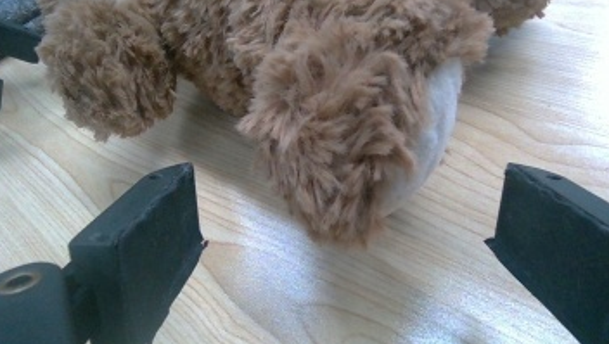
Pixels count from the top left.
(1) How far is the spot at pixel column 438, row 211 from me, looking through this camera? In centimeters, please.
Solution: It's 14.9 cm away.
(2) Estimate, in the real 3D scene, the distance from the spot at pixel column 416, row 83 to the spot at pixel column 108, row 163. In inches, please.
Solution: 7.1 in
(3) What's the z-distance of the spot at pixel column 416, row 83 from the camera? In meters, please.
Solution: About 0.097 m.
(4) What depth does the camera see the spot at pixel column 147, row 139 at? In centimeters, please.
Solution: The spot at pixel column 147, row 139 sits about 22.2 cm away.
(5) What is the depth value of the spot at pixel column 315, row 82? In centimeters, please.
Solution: Close to 9.2 cm.
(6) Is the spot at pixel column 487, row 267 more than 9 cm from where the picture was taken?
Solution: yes
